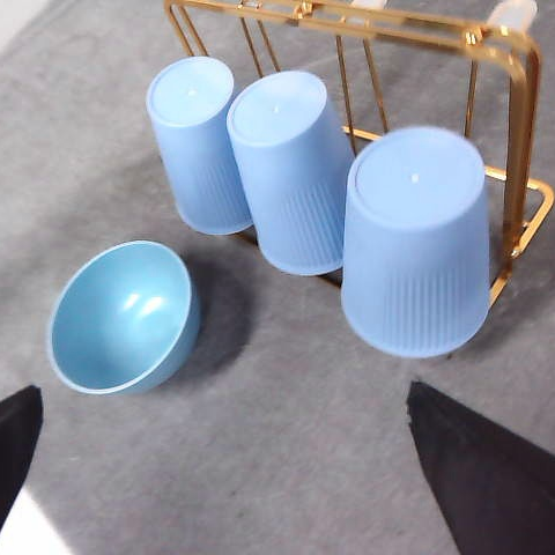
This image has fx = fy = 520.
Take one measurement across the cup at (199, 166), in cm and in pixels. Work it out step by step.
Actual size ~ 12.1 cm
Endpoints: (185, 57), (208, 233)
Size in the image = sqrt((208 - 185)**2 + (233 - 57)**2) = 177 px
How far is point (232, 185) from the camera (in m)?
0.343
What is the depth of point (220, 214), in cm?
36.8
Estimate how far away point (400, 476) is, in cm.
30.5
